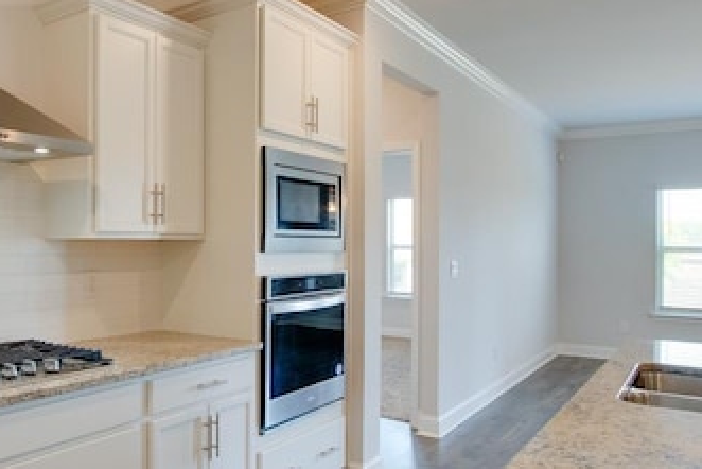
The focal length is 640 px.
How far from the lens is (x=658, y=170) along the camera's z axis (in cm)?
775

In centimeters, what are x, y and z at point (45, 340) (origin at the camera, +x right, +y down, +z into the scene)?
(-126, 44, 244)

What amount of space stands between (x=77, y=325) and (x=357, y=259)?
152cm

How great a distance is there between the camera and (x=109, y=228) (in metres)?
2.39

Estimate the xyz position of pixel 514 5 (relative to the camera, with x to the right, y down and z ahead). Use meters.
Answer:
(0.89, -1.31, 3.92)

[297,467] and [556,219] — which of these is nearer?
[297,467]

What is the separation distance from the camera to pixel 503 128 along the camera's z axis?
605 cm

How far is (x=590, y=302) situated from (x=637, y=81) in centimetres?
302

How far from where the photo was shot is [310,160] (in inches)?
124

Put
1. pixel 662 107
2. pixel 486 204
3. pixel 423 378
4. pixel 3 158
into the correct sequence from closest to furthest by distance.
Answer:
pixel 3 158 → pixel 423 378 → pixel 486 204 → pixel 662 107

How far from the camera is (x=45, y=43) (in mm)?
2428

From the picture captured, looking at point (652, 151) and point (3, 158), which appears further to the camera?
point (652, 151)

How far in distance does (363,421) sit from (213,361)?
1.30m

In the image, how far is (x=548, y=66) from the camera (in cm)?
529

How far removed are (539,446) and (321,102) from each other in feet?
6.99

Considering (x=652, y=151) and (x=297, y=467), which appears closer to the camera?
(x=297, y=467)

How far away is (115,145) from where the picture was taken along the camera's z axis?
2418 millimetres

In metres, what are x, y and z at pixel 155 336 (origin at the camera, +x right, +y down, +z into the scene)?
(-0.91, 0.47, 2.82)

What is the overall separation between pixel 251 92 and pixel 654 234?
20.4 ft

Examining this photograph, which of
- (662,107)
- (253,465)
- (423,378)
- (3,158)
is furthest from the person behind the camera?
(662,107)

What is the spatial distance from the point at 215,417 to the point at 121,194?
38.5 inches

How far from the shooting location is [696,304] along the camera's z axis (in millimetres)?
7648

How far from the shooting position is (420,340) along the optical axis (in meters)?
4.63
